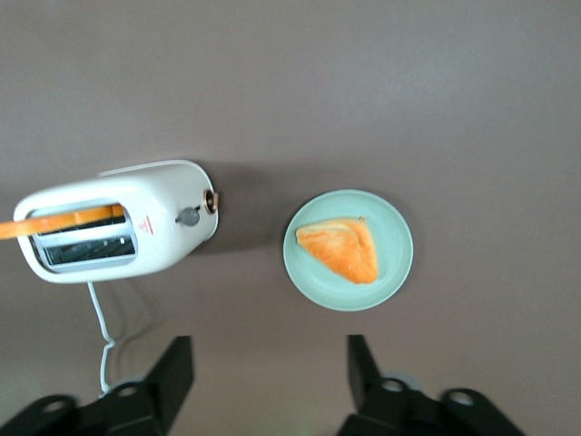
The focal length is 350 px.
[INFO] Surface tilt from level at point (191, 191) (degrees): 90°
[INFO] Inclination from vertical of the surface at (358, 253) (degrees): 51°
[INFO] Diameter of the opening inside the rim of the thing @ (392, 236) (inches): 7.5 inches
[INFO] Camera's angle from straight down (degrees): 17°
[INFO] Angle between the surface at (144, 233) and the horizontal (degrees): 4°
